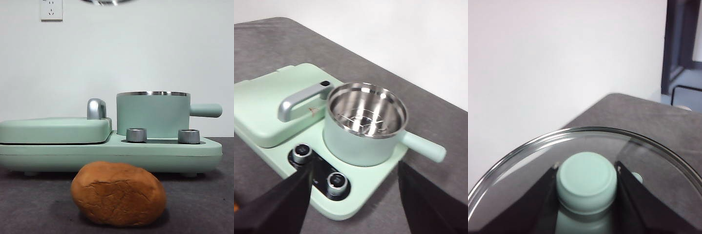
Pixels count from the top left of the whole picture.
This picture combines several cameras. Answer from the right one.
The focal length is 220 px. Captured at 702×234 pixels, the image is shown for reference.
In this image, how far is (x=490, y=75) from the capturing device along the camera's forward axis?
1.794 ft

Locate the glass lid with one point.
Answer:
[525, 160]

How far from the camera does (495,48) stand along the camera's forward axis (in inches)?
21.12

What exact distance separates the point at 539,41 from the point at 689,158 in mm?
547

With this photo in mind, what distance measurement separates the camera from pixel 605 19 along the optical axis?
85.1 centimetres

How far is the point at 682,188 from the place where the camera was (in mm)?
154

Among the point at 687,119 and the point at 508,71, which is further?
the point at 687,119

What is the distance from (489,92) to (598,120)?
411 millimetres

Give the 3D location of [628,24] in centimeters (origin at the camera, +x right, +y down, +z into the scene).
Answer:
(19.3, -41.4, 99.4)

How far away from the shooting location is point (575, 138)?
7.67 inches

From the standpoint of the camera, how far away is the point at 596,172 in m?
0.105

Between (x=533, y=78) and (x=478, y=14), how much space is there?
0.220m

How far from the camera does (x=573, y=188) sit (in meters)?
0.098

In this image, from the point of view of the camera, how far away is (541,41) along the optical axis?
2.113ft

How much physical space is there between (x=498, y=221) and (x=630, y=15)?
1.068m

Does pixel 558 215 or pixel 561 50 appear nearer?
pixel 558 215

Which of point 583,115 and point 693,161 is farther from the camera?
point 583,115

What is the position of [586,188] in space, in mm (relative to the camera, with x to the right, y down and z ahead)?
(1, 32, 98)
